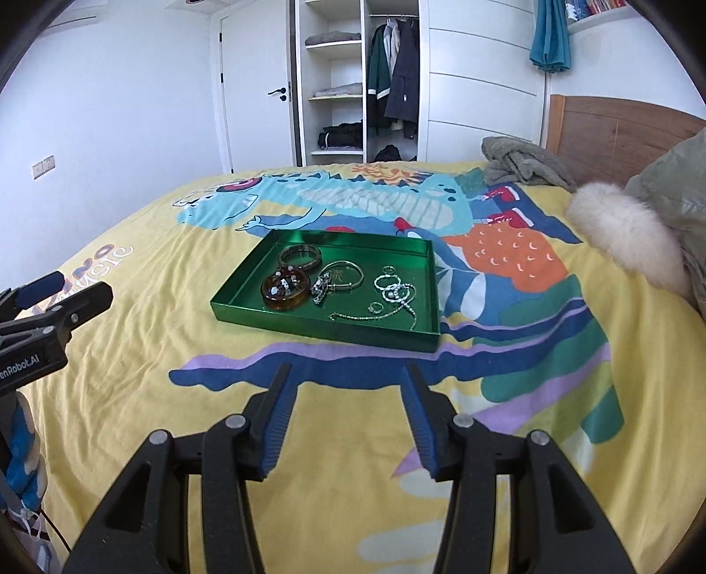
the spot at pixel column 271, row 130 observed depth: 183.1 centimetres
the spot at pixel column 577, row 236 to the spot at pixel column 290, row 258 straight line: 53.0 centimetres
dist the spot at pixel column 412, row 210 to the spot at pixel column 271, row 130: 184.2 centimetres
straight-line distance the spot at pixel column 187, row 292 to the spot at pixel column 380, row 85: 155.8 centimetres
the spot at pixel column 380, row 85 distance to camera: 123.5 centimetres
